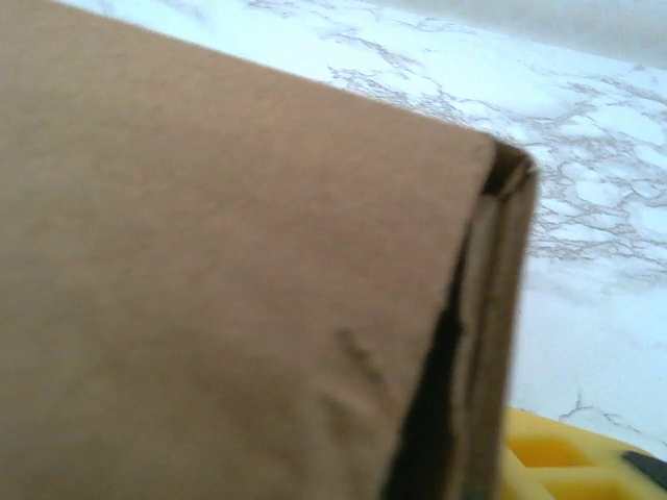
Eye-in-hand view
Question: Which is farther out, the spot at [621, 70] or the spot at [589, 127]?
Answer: spot at [621, 70]

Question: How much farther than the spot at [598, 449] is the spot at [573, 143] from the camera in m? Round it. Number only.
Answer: 0.24

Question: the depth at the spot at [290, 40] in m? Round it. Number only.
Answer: 0.36

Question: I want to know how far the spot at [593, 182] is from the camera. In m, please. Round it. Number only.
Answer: 0.28

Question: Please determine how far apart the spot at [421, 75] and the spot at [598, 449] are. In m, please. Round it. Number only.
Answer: 0.33

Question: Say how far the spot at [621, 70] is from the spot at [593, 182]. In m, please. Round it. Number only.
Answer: 0.17

